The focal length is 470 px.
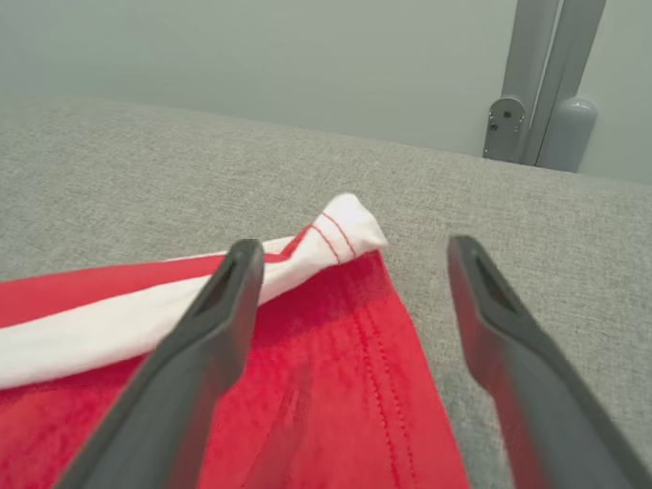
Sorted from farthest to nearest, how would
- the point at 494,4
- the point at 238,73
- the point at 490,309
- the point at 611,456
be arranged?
1. the point at 238,73
2. the point at 494,4
3. the point at 490,309
4. the point at 611,456

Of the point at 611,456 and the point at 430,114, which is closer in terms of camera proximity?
the point at 611,456

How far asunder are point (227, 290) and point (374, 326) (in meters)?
0.080

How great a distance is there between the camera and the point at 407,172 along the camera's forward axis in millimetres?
235

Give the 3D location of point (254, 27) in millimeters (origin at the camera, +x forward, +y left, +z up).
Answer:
(525, 82, 252)

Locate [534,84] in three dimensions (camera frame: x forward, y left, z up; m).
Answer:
(0.457, -0.213, 0.162)

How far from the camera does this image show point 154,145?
10.57 inches

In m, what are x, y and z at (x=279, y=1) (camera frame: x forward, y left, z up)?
(0.489, 0.051, 0.264)

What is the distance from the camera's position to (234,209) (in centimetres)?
21.9

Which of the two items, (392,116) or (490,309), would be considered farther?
(392,116)

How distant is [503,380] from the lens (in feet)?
0.258

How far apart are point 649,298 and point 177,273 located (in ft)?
0.569

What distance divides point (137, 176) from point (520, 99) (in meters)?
0.396

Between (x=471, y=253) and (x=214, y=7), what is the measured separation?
535mm

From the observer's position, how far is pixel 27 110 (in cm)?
31.2

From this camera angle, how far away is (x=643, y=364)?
0.151 m

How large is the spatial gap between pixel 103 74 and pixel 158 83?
10.2 cm

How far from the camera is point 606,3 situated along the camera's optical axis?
379mm

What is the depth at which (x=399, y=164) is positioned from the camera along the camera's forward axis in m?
0.241

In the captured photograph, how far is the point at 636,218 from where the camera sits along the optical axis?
7.92 inches

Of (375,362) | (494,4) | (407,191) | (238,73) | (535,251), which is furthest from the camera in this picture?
(238,73)

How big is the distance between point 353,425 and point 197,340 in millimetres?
75

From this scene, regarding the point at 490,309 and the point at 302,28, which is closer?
the point at 490,309
